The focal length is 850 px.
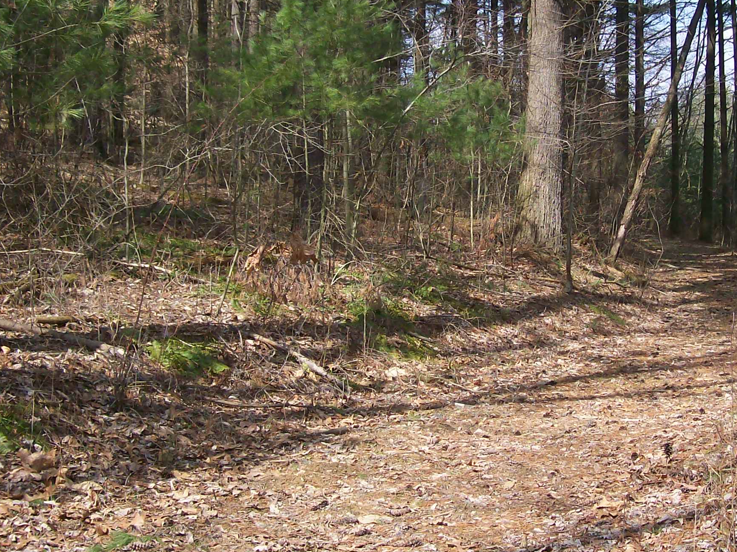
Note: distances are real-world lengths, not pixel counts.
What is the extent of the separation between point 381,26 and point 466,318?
10.8ft

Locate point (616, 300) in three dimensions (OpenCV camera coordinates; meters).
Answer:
(3.47, 0.35, 11.63)

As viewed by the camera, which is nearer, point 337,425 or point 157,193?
point 337,425

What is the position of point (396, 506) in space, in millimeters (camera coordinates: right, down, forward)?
(178, 1391, 5207)

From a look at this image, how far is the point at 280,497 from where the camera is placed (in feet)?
17.6

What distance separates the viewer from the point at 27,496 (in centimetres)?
489

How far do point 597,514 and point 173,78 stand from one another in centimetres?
1120

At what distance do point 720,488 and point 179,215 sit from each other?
24.7 feet

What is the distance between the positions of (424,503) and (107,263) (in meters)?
3.89

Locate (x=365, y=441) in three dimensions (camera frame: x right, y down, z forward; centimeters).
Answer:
(-1, 122, 639)

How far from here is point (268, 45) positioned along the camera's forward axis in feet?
26.4

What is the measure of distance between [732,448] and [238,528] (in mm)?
3085

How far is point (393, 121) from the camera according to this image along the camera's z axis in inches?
357

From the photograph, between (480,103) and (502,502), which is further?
(480,103)

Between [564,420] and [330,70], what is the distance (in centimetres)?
394

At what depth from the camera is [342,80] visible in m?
8.24

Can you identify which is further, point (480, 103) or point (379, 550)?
point (480, 103)

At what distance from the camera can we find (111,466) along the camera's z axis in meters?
5.42

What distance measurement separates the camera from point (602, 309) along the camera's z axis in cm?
1096

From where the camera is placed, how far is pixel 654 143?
1267 cm

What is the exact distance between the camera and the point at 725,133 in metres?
25.0

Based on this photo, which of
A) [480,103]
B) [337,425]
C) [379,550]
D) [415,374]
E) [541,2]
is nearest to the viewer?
[379,550]

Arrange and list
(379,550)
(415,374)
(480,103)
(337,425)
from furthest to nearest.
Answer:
(480,103), (415,374), (337,425), (379,550)
